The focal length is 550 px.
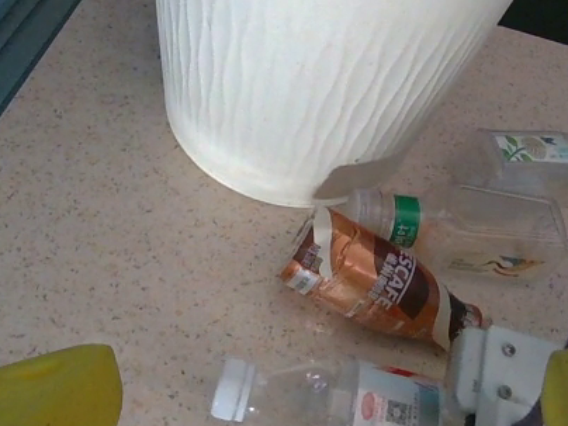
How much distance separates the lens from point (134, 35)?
0.505m

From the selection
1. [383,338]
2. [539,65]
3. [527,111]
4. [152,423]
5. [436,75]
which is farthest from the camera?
[539,65]

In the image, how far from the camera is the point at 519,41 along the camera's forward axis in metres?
0.618

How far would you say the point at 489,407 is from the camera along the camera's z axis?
23.3 centimetres

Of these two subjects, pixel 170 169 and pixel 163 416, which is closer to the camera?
pixel 163 416

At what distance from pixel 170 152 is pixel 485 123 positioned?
30.6 cm

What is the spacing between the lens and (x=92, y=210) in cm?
40.2

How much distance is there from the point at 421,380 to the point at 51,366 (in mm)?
264

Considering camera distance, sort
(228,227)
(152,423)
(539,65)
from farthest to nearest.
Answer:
(539,65) > (228,227) > (152,423)

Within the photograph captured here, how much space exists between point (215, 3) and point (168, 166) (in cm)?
17.0

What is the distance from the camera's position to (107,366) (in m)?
0.094

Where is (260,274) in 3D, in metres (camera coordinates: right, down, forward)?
(-0.016, 0.044, 0.397)

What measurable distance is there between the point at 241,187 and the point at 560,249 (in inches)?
9.54

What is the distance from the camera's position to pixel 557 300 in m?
0.429

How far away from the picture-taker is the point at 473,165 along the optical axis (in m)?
0.448

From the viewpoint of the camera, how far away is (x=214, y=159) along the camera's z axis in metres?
0.412

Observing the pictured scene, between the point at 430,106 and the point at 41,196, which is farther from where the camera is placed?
the point at 41,196

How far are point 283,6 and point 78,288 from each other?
22.7 centimetres

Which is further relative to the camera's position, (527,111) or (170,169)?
(527,111)

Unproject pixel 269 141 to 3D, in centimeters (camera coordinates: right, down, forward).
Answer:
(-0.9, -4.8, 36.1)

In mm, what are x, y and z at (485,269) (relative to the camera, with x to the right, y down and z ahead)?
(152, 42, 406)

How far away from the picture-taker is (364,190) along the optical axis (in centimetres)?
39.8
